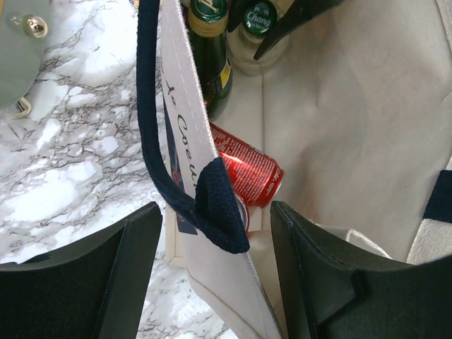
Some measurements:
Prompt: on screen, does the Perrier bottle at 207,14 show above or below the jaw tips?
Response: above

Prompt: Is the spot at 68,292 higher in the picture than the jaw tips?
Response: no

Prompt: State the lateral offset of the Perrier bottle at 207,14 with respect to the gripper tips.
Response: left by 0.6 cm

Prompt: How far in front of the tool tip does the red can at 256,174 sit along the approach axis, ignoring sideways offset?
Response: 11.4 cm

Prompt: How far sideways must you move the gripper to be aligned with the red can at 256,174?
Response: right by 3.9 cm

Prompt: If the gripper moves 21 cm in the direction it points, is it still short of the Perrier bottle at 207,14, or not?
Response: no

